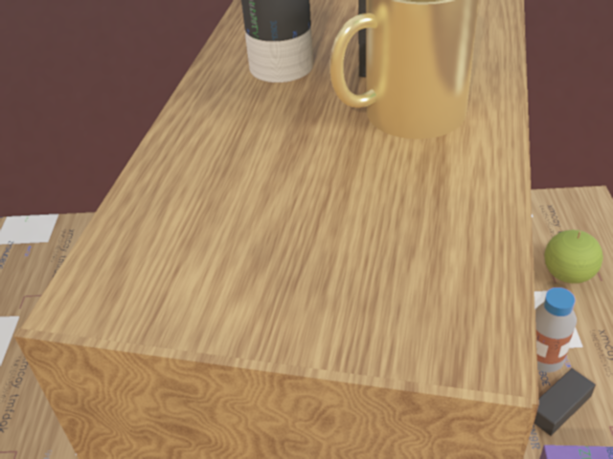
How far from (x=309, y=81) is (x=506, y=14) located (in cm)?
22.8

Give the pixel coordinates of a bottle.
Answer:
(555,329)

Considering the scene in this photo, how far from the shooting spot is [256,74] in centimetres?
64.3

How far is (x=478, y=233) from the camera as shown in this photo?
18.67 inches

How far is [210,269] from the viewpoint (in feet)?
1.52

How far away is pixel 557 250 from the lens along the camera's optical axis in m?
0.87

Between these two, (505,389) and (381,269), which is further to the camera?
(381,269)

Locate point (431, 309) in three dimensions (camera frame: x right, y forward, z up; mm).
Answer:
(76, 427, -49)

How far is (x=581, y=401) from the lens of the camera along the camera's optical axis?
74.9 centimetres

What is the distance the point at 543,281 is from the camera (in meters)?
0.90

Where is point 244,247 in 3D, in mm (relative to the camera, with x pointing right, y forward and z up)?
(-42, 478, -12)

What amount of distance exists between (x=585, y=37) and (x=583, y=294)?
225.2cm

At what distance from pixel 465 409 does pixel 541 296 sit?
0.54 metres

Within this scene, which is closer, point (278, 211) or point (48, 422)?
point (278, 211)

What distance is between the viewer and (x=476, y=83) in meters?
0.62

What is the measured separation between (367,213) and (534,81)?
2.31 metres

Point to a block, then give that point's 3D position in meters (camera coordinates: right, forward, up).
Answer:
(562, 401), at (0.270, 0.741, -0.181)

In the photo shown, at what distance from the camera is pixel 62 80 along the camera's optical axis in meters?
2.81

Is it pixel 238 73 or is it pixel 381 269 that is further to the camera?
pixel 238 73
